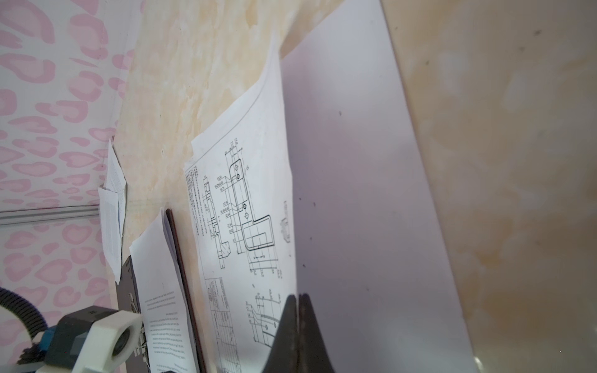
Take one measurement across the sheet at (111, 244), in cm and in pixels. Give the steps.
Physical span ≈ 22.0 cm
Opposite edges: (107, 190), (114, 274)
Span in the image = sqrt((114 - 107)^2 + (274 - 190)^2) = 84 px
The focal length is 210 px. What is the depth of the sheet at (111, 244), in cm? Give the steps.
Distance = focal length * physical span / span in the image = 210 * 22.0 / 84 = 55.0 cm
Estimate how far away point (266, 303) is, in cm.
16.4
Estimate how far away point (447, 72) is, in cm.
8.5
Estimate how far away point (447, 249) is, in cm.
8.8
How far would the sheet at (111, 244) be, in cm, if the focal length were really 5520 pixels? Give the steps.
Distance = focal length * physical span / span in the image = 5520 * 22.0 / 84 = 1445.7 cm
